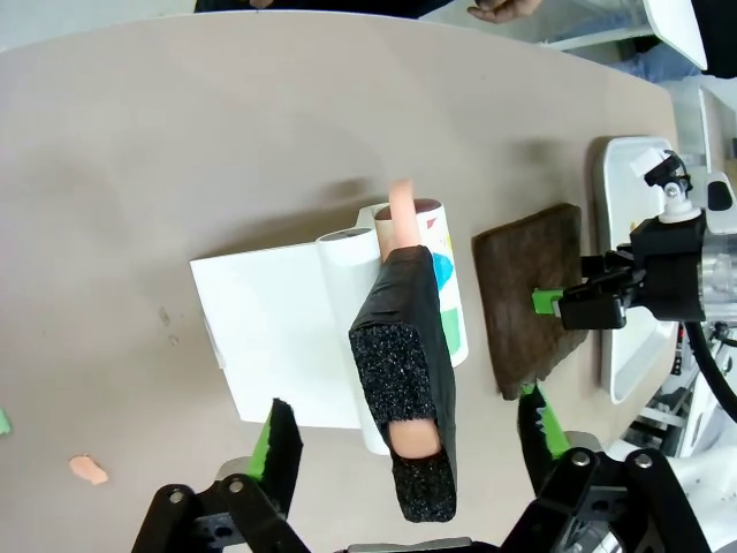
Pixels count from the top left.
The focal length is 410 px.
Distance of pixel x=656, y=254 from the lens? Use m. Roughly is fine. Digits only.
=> 0.25
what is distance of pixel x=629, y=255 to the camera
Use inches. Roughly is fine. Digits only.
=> 12
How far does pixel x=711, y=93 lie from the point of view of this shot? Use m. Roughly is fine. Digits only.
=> 1.44
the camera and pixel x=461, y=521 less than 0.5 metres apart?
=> yes
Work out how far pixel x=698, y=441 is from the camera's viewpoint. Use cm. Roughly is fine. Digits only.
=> 196
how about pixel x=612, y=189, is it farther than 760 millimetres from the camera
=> no
